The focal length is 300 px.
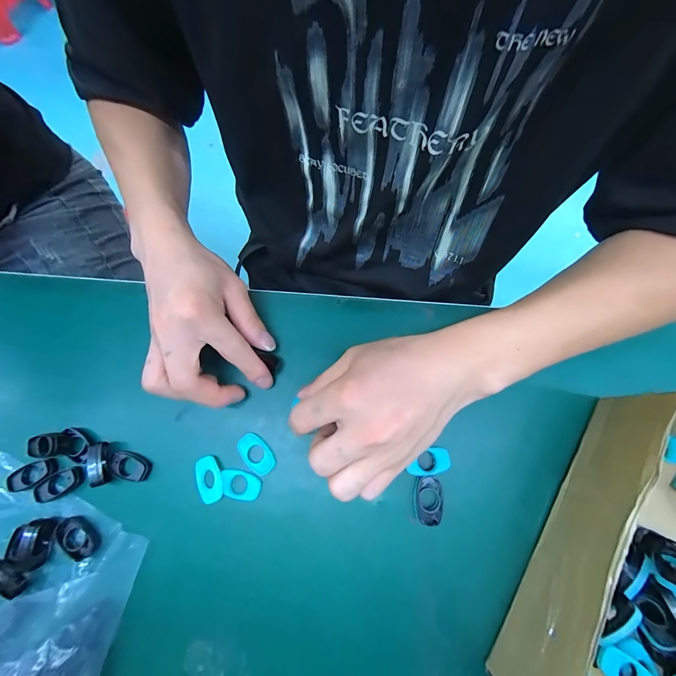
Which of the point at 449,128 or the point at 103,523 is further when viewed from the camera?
the point at 103,523

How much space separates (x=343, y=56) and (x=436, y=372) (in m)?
0.20

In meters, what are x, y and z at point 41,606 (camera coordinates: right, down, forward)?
(-0.203, 0.184, 0.206)

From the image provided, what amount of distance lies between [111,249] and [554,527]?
2.112ft

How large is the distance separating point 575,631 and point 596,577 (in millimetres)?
29

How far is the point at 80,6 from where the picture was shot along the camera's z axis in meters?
0.22

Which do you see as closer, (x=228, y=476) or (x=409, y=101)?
(x=409, y=101)

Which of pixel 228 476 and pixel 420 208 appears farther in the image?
pixel 420 208

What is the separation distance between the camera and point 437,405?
0.18m

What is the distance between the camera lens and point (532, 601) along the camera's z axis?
0.19m

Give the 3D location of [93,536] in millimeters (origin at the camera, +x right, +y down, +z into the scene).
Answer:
(-178, 144, 218)

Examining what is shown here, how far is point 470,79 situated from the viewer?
16.9 centimetres

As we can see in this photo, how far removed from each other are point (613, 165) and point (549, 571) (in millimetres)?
269

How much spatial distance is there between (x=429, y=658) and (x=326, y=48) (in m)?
0.39

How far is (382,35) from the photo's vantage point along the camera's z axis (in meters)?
0.17

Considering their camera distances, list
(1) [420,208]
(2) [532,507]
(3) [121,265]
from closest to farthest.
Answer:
(2) [532,507] → (1) [420,208] → (3) [121,265]

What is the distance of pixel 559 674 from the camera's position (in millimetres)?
149

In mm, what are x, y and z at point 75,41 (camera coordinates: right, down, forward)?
(-213, -241, 244)

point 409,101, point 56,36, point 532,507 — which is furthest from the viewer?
point 56,36

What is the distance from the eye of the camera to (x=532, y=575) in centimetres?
19.9

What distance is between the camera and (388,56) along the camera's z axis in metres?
0.17

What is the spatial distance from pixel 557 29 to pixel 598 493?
26.0 centimetres

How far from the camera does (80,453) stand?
232 millimetres
